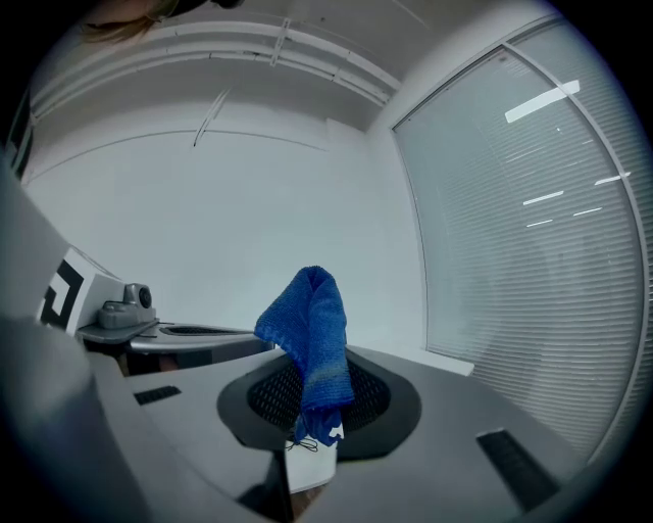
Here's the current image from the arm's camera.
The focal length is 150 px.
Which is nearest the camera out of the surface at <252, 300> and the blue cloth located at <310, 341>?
blue cloth located at <310, 341>
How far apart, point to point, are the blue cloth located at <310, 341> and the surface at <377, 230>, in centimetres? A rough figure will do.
112
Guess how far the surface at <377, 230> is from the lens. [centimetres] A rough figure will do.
109
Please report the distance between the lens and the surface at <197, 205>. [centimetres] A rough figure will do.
62
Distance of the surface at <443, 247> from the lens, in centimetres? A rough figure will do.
73
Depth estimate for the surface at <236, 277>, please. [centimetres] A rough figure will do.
67
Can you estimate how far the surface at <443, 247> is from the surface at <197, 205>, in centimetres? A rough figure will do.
132
